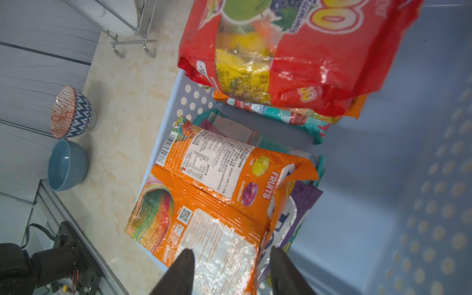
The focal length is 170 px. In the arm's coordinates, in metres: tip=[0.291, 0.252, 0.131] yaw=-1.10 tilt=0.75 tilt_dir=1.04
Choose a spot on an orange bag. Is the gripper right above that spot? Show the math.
Orange bag: pixel (210, 199)
Going straight down, the gripper lands at: (248, 240)
Gap right in the picture ~ -0.035 m
Gap up in the picture ~ 0.024 m
Picture right, in the arm's axes = (cos(yaw), sin(yaw)) = (cos(-1.10), sin(-1.10)) = (0.454, -0.891)
Picture up, in the arm's axes = (-sin(yaw), cos(yaw)) = (0.891, 0.454)
Move = gap right * picture right + gap up * picture up = -0.035 * (0.454, -0.891) + 0.024 * (0.891, 0.454) = (0.005, 0.042) m
New position = tip + move = (0.291, 0.252) + (0.005, 0.042) = (0.296, 0.294) m
Length of the move = sqrt(0.005**2 + 0.042**2) = 0.042 m
Lined up (within 0.02 m)? 0.042 >= 0.02, so no
